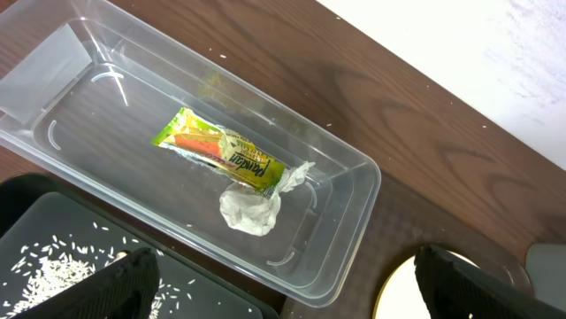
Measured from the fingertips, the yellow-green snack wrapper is 0.227 meters away.
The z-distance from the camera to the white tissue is 0.285 meters.
